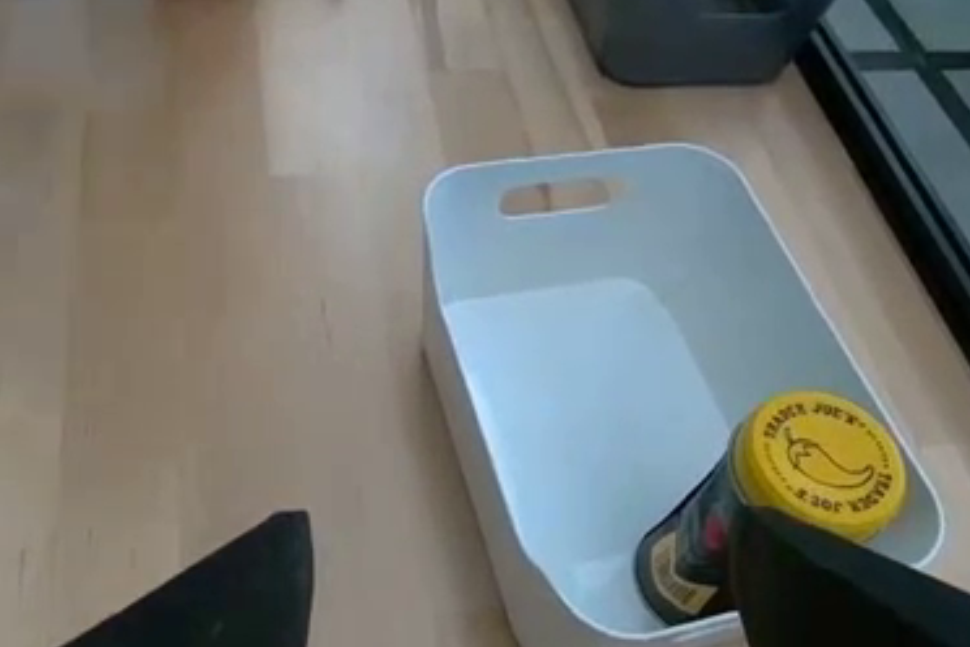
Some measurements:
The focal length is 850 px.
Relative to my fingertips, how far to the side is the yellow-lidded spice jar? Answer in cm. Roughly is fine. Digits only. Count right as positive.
10
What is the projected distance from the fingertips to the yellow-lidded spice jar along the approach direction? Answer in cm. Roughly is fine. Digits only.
13
